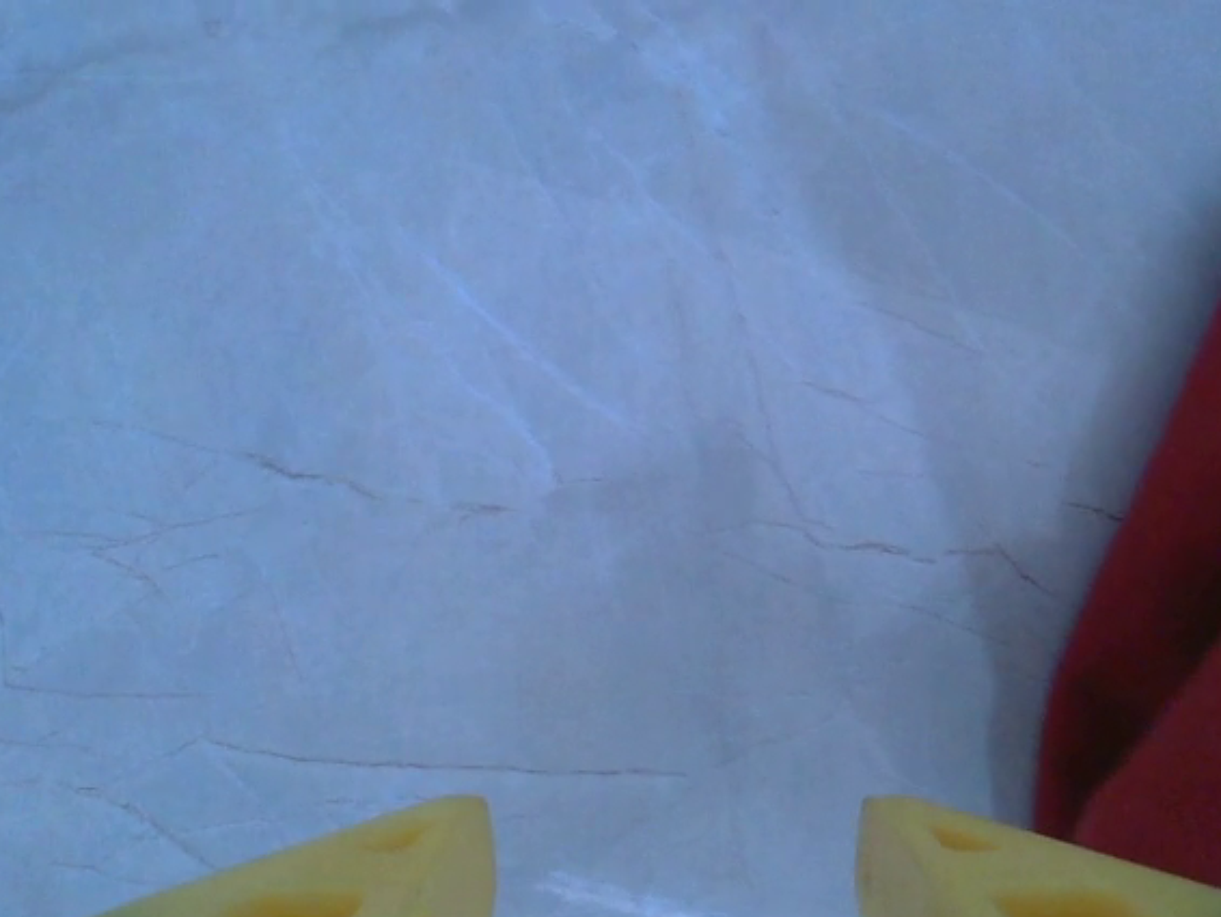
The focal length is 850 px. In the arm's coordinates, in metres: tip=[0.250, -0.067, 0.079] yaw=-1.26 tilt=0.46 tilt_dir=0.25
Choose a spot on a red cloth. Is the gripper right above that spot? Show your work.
Red cloth: at (1206, 743)
Spot straight below the gripper: (663, 713)
Offset right in the image: about 0.078 m
Offset up in the image: about 0.002 m
Image right, in the arm's axes = (cos(yaw), sin(yaw)) = (cos(-1.26), sin(-1.26)) = (0.306, -0.952)
Image up, in the arm's axes = (-sin(yaw), cos(yaw)) = (0.952, 0.306)
Move = offset right * image right + offset up * image up = 0.078 * (0.306, -0.952) + 0.002 * (0.952, 0.306) = (0.026, -0.074) m
Target = tip + move = (0.250, -0.067) + (0.026, -0.074) = (0.276, -0.141) m
Distance to move = sqrt(0.026^2 + (-0.074)^2) = 0.078 m
Lined up (within 0.02 m)? 0.078 >= 0.02, so no
